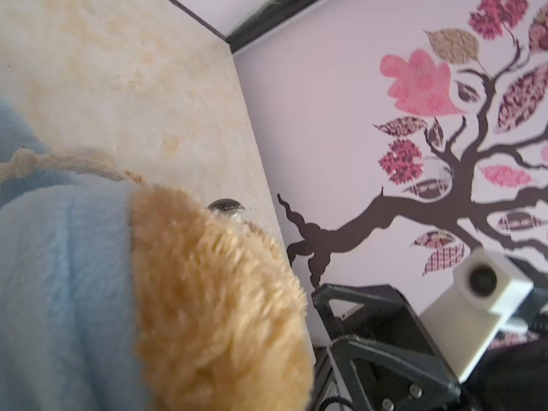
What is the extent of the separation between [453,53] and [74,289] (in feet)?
2.63

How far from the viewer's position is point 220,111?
66.1 cm

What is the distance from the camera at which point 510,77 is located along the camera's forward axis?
683 millimetres

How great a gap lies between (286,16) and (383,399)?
77.7 cm

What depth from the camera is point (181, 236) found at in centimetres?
7.4

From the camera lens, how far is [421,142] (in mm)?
736

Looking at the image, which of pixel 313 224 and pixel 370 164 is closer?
pixel 370 164

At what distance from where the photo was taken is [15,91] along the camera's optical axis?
0.28 metres

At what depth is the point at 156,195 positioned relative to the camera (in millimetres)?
83

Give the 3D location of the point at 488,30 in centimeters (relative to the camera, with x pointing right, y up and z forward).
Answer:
(38.5, 29.9, 69.1)

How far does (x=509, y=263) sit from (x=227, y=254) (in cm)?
23.9

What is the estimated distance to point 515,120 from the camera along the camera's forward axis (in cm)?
68.3

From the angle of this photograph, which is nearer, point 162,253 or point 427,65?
point 162,253

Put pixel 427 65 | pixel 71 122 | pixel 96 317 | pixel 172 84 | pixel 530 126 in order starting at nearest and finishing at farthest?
pixel 96 317
pixel 71 122
pixel 172 84
pixel 530 126
pixel 427 65

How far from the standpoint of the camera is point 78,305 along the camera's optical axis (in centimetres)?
6.8

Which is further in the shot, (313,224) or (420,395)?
(313,224)

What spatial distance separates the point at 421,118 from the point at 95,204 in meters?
0.75

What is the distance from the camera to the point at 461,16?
705mm

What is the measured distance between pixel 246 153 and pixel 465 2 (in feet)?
1.60

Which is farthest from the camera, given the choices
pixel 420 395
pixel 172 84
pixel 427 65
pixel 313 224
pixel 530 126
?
pixel 313 224

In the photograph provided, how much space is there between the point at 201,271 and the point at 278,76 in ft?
2.71

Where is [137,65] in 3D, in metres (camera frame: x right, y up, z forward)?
(-0.195, 0.185, 0.460)

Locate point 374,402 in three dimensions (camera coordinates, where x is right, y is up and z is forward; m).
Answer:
(0.067, -0.128, 0.250)
